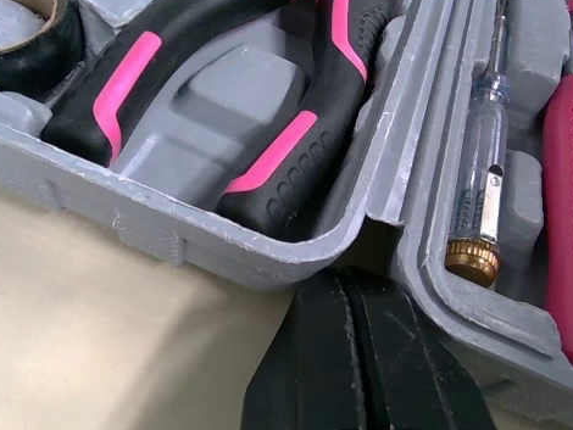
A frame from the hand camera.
> What's the 3D distance the tool case near (187, 244) to the spot at (213, 291)?
16 millimetres
> how about the tool case near (187, 244), is it farther than 140 millimetres from the camera
Return a boolean.
false
> Check whether the spot at (242, 28) lies at a greater depth than the tape roll near (4, 68). Return a boolean.
true
> How far from the camera would you say the spot at (3, 331) is?
83 millimetres
> Please estimate how far the spot at (78, 65) lies from the tape roll near (4, 68).
20 millimetres
> Depth of the spot at (78, 65) from the viewer?
108 millimetres
> what depth is the spot at (170, 249) at
84 millimetres
> How far does the camera sit from the spot at (12, 178)?
84 millimetres
